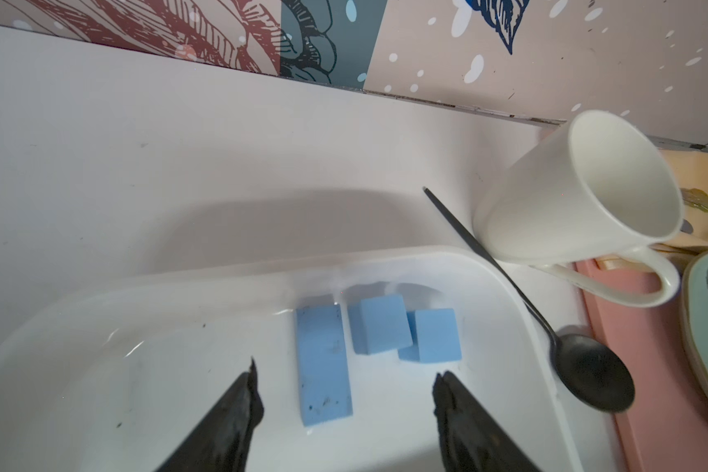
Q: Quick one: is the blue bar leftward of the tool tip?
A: Yes
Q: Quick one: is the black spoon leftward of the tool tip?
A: No
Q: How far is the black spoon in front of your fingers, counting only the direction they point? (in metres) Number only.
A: 0.077
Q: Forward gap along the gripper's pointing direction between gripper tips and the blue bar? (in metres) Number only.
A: 0.050
